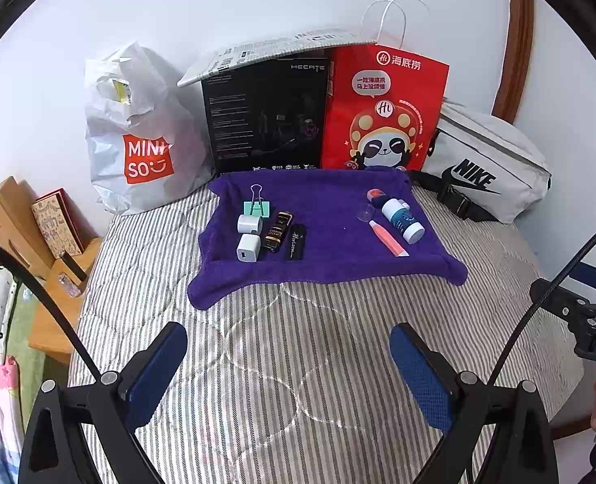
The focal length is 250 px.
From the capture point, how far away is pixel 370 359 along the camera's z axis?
0.859ft

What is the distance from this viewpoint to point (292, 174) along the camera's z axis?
441 millimetres

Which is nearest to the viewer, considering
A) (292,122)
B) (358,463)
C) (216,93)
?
(358,463)

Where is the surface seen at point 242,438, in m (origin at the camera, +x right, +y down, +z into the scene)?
(-0.055, 0.203, 0.195)

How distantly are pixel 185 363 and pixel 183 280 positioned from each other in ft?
0.399

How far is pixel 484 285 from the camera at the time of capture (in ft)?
1.085

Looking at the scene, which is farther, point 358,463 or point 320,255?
point 320,255

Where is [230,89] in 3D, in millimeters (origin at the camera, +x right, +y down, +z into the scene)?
(-107, -251, 345)

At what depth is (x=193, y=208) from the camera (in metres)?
0.428

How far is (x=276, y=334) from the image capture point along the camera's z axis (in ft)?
0.927

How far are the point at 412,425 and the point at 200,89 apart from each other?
1.913 ft

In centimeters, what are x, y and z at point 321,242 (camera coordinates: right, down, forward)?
(3.4, 0.0, 37.4)

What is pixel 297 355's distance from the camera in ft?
0.868

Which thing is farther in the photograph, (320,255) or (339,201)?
(339,201)

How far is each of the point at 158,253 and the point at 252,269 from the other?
0.175 meters

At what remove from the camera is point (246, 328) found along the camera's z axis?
28.5 centimetres

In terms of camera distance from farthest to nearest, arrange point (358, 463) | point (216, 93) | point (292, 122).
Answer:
point (292, 122), point (216, 93), point (358, 463)

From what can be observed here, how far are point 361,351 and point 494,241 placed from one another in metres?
0.387

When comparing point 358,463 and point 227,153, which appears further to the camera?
point 227,153

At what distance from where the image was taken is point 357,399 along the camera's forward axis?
0.229 m

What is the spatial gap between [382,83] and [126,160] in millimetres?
450

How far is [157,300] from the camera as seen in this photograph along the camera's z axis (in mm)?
302

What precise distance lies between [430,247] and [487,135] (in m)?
0.293
